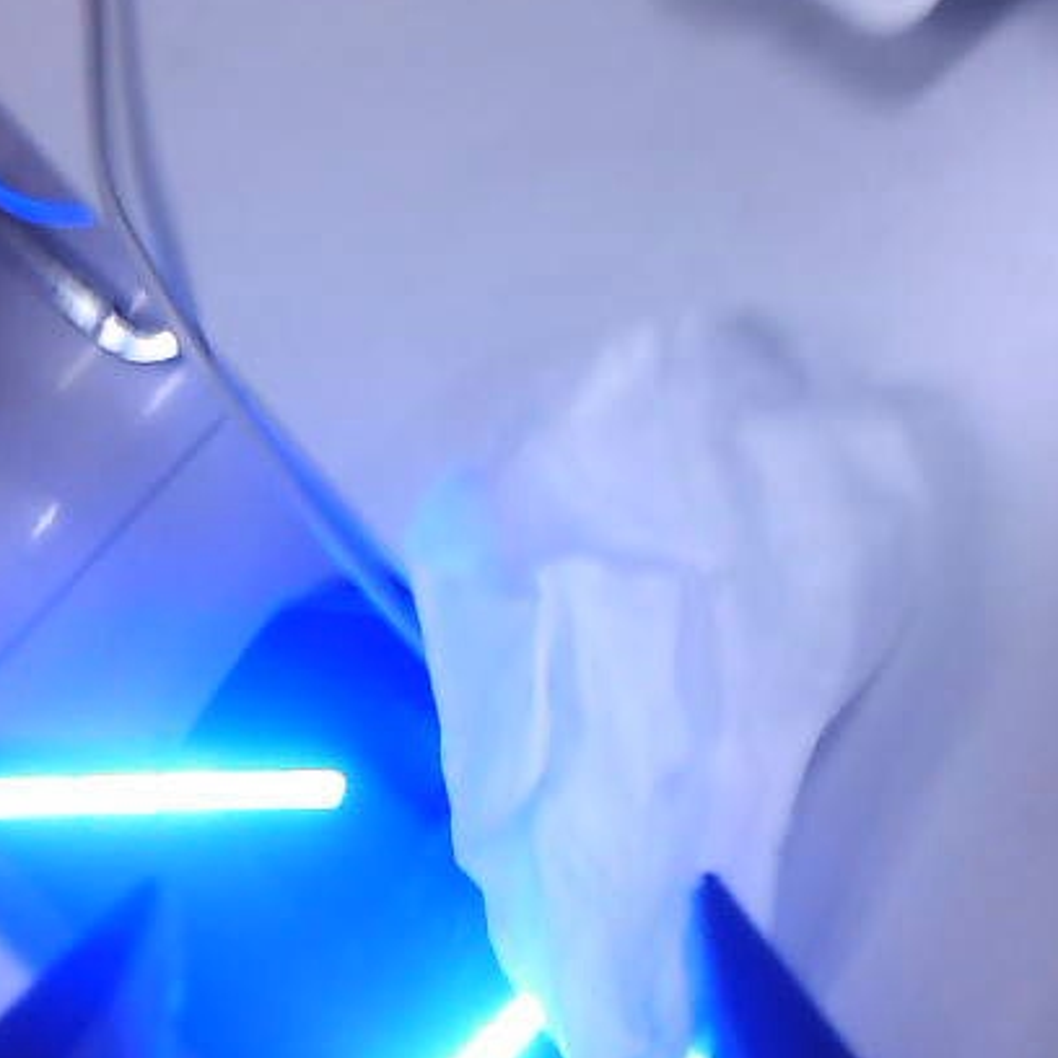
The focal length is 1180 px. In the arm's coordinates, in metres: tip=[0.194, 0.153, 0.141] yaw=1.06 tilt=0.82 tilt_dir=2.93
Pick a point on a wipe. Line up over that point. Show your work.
Wipe: at (659, 595)
Going straight down, the gripper lands at: (676, 806)
Gap right in the picture ~ -0.001 m
Gap up in the picture ~ 0.033 m
Picture right, in the arm's axes = (cos(yaw), sin(yaw)) = (cos(1.06), sin(1.06)) = (0.489, 0.872)
Picture up, in the arm's axes = (-sin(yaw), cos(yaw)) = (-0.872, 0.489)
Move = gap right * picture right + gap up * picture up = -0.001 * (0.489, 0.872) + 0.033 * (-0.872, 0.489) = (-0.029, 0.015) m
Target = tip + move = (0.194, 0.153) + (-0.029, 0.015) = (0.165, 0.168) m
Distance to move = sqrt((-0.029)**2 + 0.015**2) = 0.033 m
Already lined up (within 0.02 m)? 0.033 >= 0.02, so no
